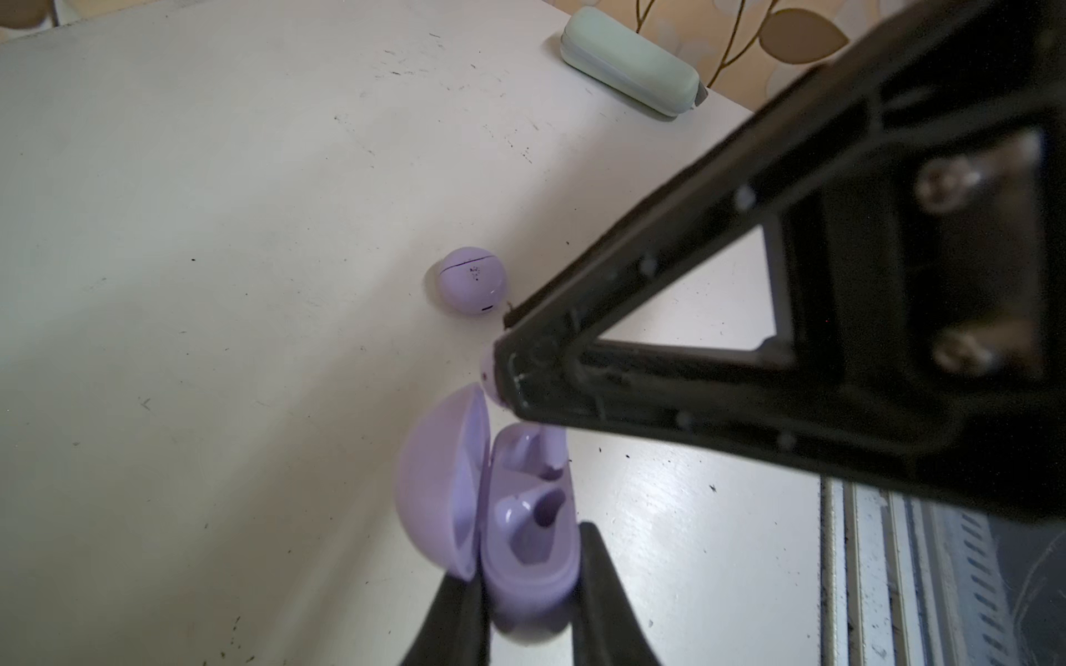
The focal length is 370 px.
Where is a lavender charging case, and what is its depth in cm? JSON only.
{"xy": [479, 503], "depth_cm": 8.5}
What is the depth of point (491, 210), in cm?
32.6
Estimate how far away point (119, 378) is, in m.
0.200
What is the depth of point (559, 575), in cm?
7.2
